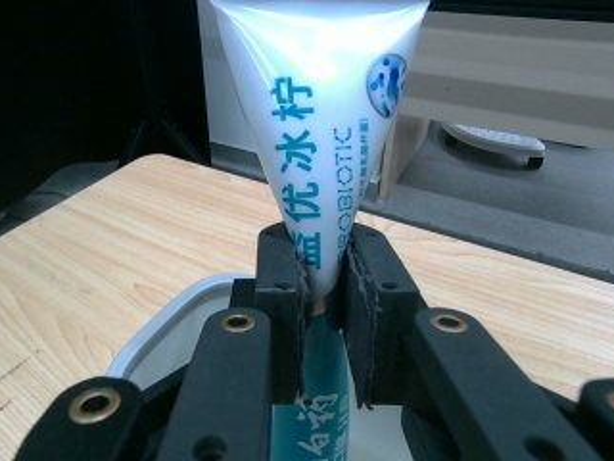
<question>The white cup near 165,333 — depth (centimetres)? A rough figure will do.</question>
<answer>16</answer>
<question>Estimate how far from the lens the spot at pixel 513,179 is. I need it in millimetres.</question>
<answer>1652</answer>
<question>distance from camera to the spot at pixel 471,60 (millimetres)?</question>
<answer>1178</answer>
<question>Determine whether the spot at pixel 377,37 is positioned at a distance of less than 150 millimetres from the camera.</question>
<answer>Yes.</answer>
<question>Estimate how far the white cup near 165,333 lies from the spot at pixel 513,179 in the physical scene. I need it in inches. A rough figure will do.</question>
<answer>68</answer>
